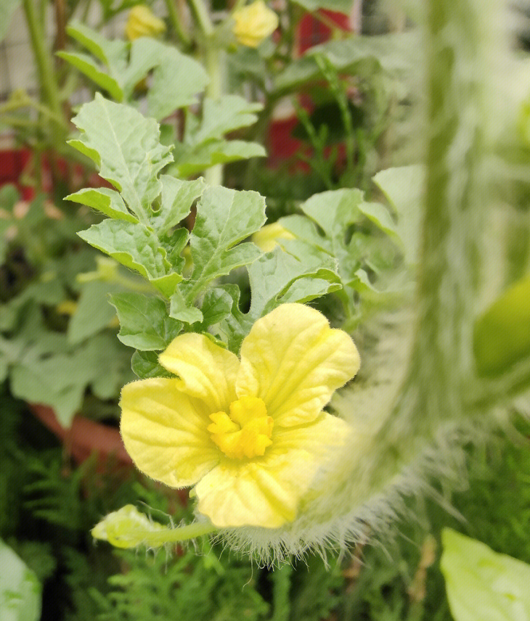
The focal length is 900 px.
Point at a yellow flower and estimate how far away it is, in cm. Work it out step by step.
Pixel: (243, 415)
Opposite edges: (152, 477), (354, 345)
Size in the image = √((354 - 152)² + (477 - 345)²) = 241 px
Real size ≈ 3.5 cm
Distance = focal length × real size / size in the image = 900 × 3.5 / 241 = 13.1 cm
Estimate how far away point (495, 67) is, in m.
0.091
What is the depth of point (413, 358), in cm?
10.2
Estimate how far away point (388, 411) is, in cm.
10.7
